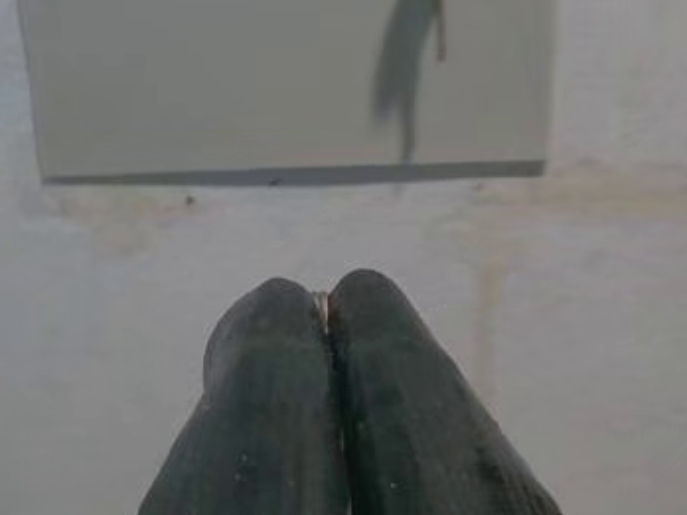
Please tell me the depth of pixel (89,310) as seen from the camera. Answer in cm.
It's about 50.1 cm away.
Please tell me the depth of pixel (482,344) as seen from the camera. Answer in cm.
It's about 49.5 cm away.
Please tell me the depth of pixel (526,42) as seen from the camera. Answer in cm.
It's about 43.8 cm away.
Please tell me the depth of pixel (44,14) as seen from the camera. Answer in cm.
It's about 44.5 cm away.
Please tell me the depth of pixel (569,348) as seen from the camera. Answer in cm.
It's about 49.3 cm away.
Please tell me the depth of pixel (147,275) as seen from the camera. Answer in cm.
It's about 49.1 cm away.
